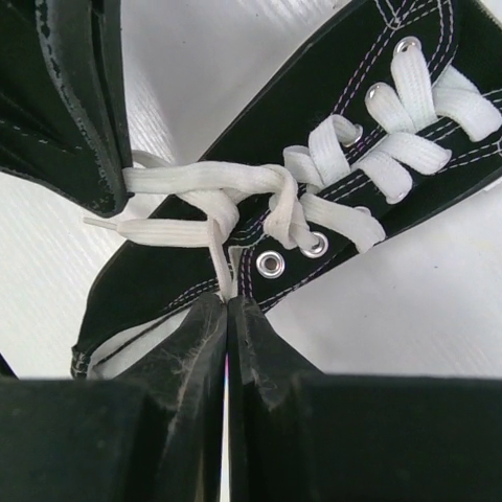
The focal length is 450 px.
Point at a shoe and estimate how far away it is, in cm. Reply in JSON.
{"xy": [442, 88], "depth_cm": 14.6}
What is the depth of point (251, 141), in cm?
17.9
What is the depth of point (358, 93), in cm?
16.3
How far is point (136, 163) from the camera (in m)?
0.186
